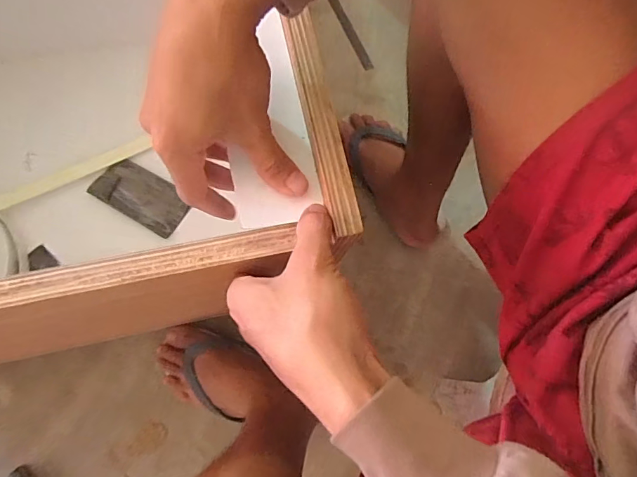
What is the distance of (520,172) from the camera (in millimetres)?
363

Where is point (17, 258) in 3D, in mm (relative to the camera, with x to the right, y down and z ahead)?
(-431, 29, 626)

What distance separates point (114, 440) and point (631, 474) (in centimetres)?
60.5

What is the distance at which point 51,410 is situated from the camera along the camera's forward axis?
60.3cm

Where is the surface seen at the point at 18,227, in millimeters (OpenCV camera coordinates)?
(-433, -16, 629)

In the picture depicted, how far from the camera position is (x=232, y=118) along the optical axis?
0.845 ft

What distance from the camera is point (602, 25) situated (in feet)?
0.958

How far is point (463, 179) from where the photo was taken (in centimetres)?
73.1

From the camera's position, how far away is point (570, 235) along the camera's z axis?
356mm

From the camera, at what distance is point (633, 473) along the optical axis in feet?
0.939

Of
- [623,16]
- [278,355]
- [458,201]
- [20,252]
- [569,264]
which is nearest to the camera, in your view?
[278,355]

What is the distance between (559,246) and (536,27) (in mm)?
173

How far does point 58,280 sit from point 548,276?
37.9 centimetres

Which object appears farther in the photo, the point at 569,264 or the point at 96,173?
the point at 96,173

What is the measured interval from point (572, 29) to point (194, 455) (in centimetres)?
66.0

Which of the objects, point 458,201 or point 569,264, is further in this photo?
point 458,201

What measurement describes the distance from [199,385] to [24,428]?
0.245 m

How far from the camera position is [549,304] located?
0.380 metres

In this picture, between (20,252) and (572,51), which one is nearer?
(572,51)

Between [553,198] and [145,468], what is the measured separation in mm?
617

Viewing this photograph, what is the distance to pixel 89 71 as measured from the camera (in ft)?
2.439

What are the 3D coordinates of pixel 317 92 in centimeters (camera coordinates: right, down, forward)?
(-0.1, -10.4, 31.3)

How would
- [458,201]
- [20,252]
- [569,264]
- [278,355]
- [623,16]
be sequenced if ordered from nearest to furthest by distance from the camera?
[278,355]
[623,16]
[569,264]
[20,252]
[458,201]
